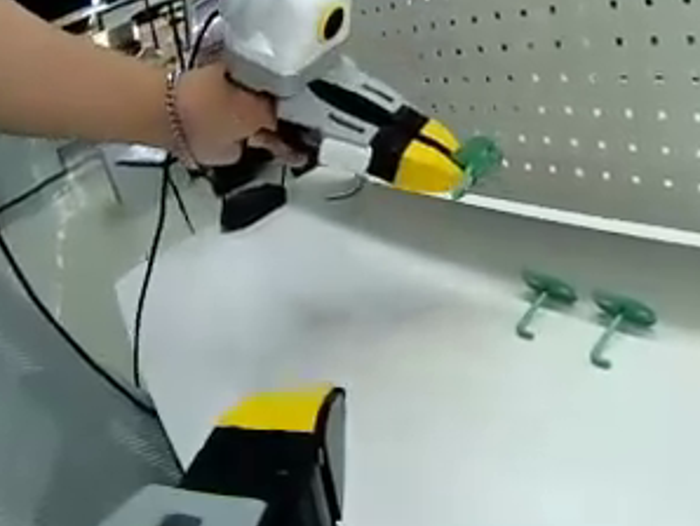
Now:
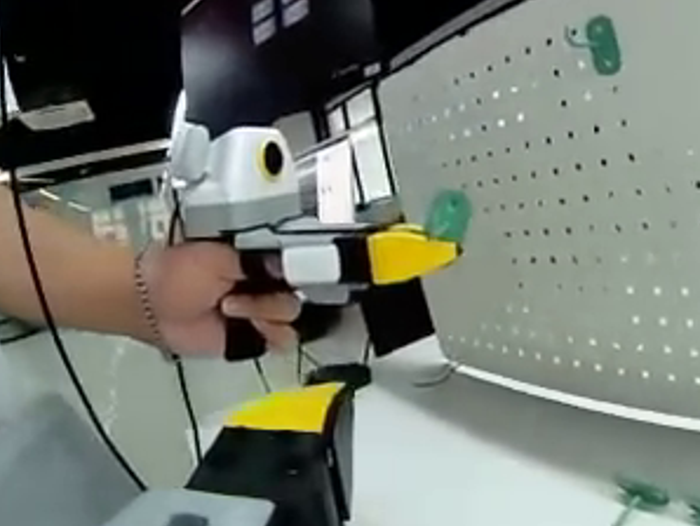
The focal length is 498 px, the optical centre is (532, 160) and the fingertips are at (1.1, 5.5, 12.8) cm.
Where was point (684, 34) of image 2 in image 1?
out of view
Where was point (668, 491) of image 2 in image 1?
[575, 288]
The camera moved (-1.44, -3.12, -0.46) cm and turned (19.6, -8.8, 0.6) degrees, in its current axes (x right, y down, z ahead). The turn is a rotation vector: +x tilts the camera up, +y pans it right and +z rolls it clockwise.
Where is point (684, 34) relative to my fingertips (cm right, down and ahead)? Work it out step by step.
Same point in image 1: out of view, so can't triangulate
Depth ~ 31.5 cm
Right of the camera ~ 10.2 cm
Down from the camera ~ -8.5 cm
From the fingertips = (right, down, depth) - fingertips = (10.2, -8.5, 31.5) - (1.1, 5.5, 12.8) = (9.1, -14.0, 18.7) cm
Between the fingers? no
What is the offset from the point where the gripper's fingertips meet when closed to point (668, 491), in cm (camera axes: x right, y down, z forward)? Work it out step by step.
Same point in image 1: (575, 288)
Lens distortion: too large to triangulate
Depth ~ 28.4 cm
Right of the camera ~ 9.5 cm
Down from the camera ~ 23.3 cm
From the fingertips = (right, down, depth) - fingertips = (9.5, 23.3, 28.4) - (1.1, 5.5, 12.8) = (8.4, 17.8, 15.6) cm
Between the fingers? no
